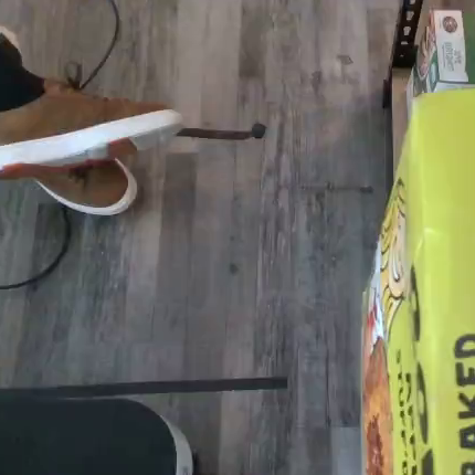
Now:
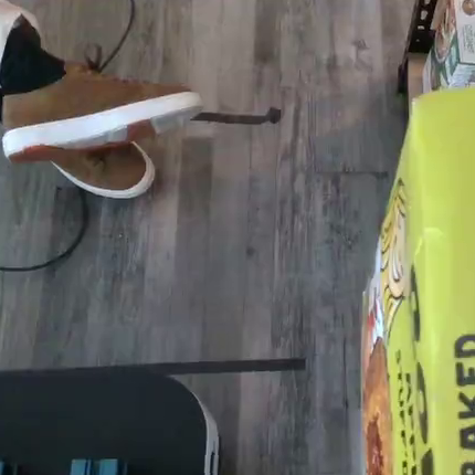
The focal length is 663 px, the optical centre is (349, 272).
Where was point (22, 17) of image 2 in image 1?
[2, 35]
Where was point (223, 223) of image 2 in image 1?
[206, 240]
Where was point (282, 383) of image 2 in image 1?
[263, 402]
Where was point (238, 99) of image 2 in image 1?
[222, 115]
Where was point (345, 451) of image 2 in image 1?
[326, 470]
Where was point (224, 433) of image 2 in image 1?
[204, 452]
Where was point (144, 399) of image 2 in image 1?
[113, 425]
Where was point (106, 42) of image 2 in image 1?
[89, 59]
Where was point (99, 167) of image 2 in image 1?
[81, 184]
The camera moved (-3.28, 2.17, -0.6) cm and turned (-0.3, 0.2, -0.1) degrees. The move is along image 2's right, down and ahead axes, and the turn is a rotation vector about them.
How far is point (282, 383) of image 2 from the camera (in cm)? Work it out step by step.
Match in image 1: (263, 402)
Lens distortion: small
Without the rotation = (263, 402) rotated by (0.3, -0.2, 0.1) degrees = (261, 398)
Shift in x = 261 - 282 = -21 px
Pixels from centre = 261 - 349 = -88 px
Depth = (focal length × move right - pixels from centre × move ahead) / shift = (663 × (-3.28) - (-88) × (-0.6)) / (-21) = (-2174.64 - 52.8) / (-21) = -2227.44 / (-21) = 106.1 cm
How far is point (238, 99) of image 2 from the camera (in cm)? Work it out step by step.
Match in image 1: (222, 115)
Lens distortion: small
Without the rotation = (222, 115) rotated by (0.3, -0.2, 0.1) degrees = (220, 111)
Shift in x = 220 - 238 = -18 px
Pixels from centre = 220 - 349 = -129 px
Depth = (focal length × move right - pixels from centre × move ahead) / shift = (663 × (-3.28) - (-129) × (-0.6)) / (-18) = (-2174.64 - 77.4) / (-18) = -2252.04 / (-18) = 125.1 cm
